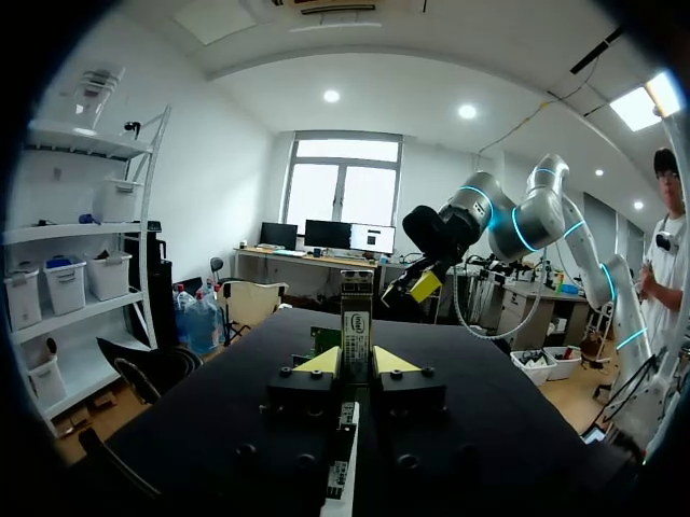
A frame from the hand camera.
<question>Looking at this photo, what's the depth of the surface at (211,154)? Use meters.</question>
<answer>approx. 1.927 m</answer>
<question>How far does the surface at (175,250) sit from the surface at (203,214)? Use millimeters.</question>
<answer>approx. 526 mm</answer>
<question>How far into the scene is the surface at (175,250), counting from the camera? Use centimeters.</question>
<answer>approx. 170.0 cm</answer>
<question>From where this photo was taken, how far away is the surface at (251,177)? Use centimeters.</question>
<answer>approx. 275.5 cm</answer>
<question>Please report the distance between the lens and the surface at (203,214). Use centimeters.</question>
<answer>approx. 202.3 cm</answer>
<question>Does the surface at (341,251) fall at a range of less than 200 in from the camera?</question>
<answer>yes</answer>
